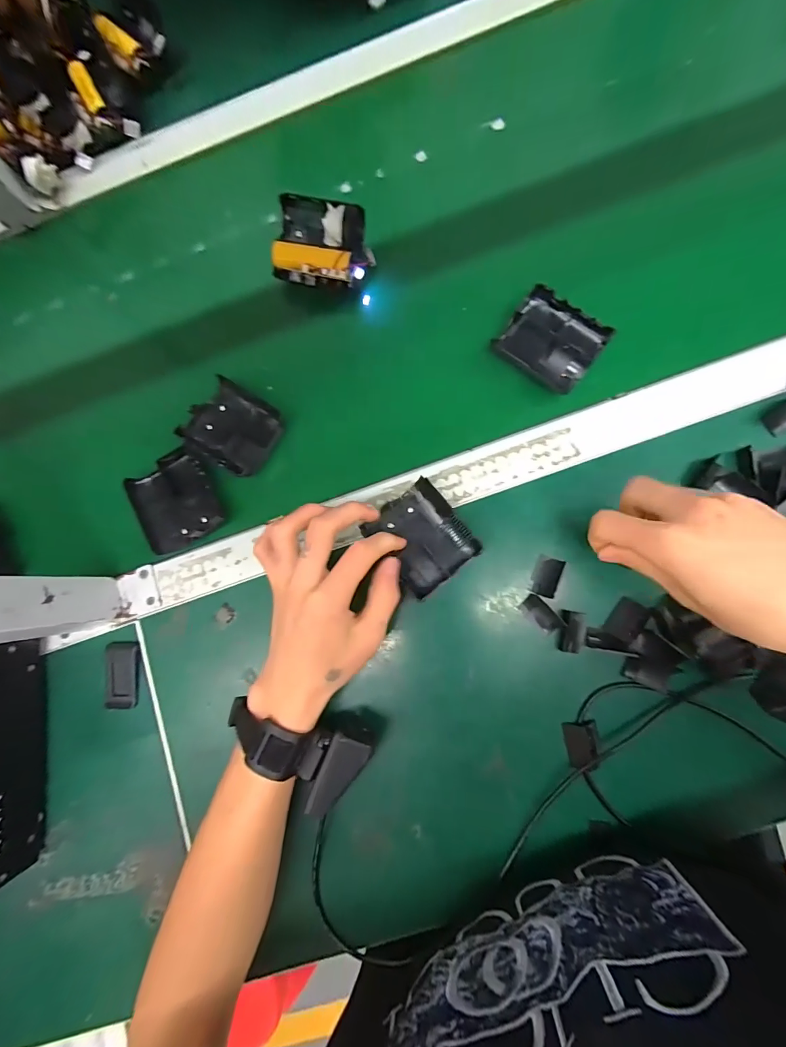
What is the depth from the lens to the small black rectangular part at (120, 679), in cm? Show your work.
Edges: (123, 641), (122, 709)
Actual size across the line of sight: about 6.1 cm
Size in the image = sqrt((123 - 122)^2 + (709 - 641)^2) = 68 px
Focal length: about 410 px
Distance = focal length * actual size / size in the image = 410 * 6.1 / 68 = 36.8 cm
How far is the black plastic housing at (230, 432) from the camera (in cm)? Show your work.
Edges: (191, 406), (270, 457)
Actual size across the line of sight: about 8.5 cm
Size in the image = sqrt((270 - 191)^2 + (457 - 406)^2) = 94 px
Distance = focal length * actual size / size in the image = 410 * 8.5 / 94 = 37.1 cm
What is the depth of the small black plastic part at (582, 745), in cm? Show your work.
Edges: (579, 721), (579, 770)
Actual size across the line of sight: about 3.7 cm
Size in the image = 770 - 721 = 49 px
Distance = focal length * actual size / size in the image = 410 * 3.7 / 49 = 31.0 cm
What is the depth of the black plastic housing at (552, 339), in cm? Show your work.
Edges: (514, 312), (591, 365)
Actual size across the line of sight: about 8.1 cm
Size in the image = sqrt((591 - 514)^2 + (365 - 312)^2) = 93 px
Distance = focal length * actual size / size in the image = 410 * 8.1 / 93 = 35.7 cm
